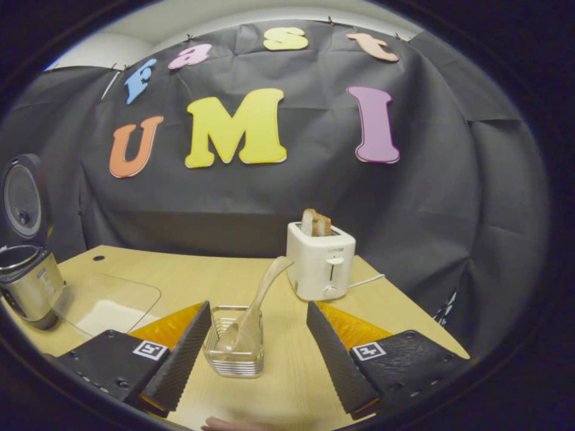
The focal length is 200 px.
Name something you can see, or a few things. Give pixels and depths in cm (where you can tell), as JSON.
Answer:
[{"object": "wooden table", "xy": [188, 275], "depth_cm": 47.8}, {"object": "wooden spoon", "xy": [260, 296]}, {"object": "white toaster", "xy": [321, 266], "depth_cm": 38.1}, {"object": "wire chopstick holder", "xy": [236, 348]}, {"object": "cooker", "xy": [24, 281]}]

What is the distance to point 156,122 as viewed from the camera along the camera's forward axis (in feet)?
2.014

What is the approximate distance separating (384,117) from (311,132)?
0.821 feet

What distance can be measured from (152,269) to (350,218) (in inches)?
25.58

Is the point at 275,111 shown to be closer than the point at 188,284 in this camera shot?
No

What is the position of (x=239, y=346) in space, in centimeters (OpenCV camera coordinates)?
(-4.8, 16.6, 16.9)

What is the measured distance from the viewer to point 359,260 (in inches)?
25.21

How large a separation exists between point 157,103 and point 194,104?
0.253m

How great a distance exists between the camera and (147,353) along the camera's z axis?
1.83 inches

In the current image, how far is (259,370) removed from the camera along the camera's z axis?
174 millimetres

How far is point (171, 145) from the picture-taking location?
607 mm

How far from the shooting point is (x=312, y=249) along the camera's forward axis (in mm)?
380

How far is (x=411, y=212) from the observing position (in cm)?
56.5

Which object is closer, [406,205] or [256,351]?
[256,351]

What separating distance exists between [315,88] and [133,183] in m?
0.792

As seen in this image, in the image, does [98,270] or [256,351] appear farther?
[98,270]

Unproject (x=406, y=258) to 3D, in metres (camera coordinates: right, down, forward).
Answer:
(0.424, 0.153, 0.586)

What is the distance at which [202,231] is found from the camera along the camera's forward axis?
62.7 centimetres
